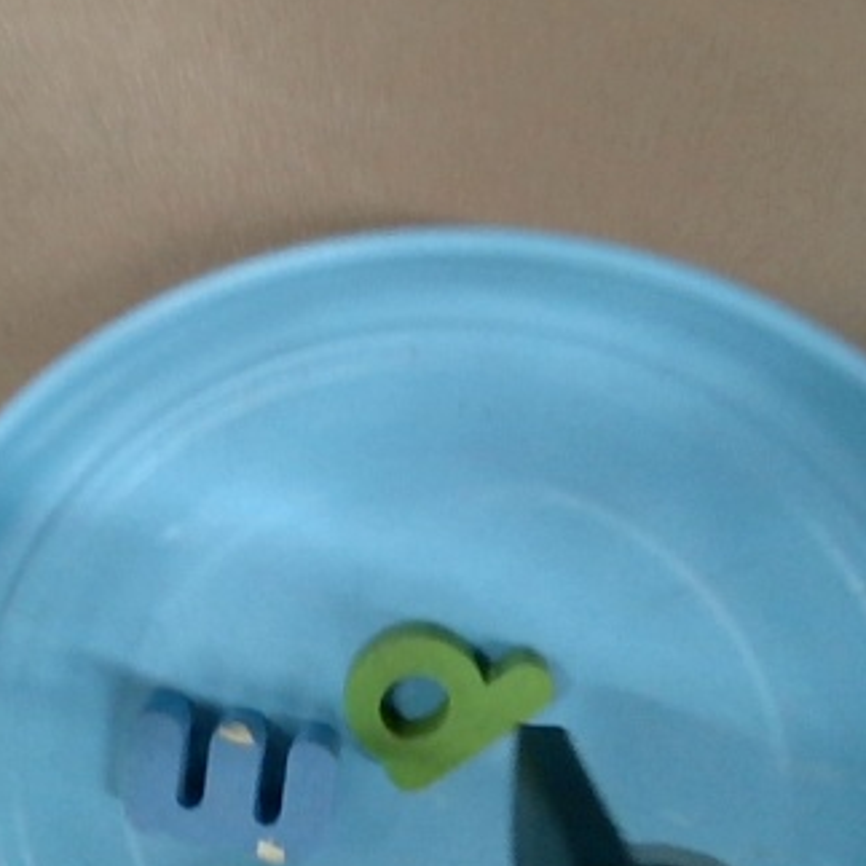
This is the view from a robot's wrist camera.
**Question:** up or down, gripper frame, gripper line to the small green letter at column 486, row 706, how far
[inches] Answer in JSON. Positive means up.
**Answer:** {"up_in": 0.4}

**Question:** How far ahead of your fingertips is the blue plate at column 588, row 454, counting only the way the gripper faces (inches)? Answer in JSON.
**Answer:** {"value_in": 0.5}

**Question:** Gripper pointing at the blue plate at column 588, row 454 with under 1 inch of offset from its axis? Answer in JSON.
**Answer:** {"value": false}

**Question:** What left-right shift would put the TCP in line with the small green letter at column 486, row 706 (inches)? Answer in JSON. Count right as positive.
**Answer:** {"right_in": 1.7}

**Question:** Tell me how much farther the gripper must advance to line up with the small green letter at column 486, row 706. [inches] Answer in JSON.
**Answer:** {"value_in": 0.4}

